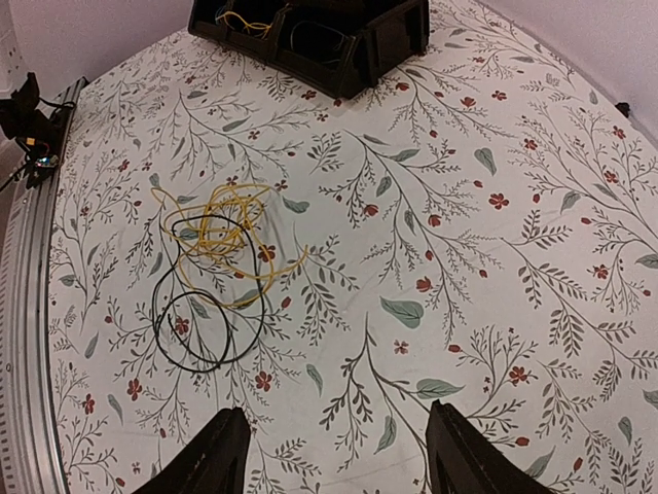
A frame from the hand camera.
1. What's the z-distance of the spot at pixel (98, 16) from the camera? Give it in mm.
~501 mm.
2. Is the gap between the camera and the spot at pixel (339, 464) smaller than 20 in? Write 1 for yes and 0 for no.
1
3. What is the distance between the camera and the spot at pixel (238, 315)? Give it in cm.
~26.8 cm.
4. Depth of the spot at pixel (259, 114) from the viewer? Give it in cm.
~37.4 cm.
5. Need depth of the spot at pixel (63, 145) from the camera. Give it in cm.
~45.6 cm.
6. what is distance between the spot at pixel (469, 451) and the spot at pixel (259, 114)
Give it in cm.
~38.0 cm.
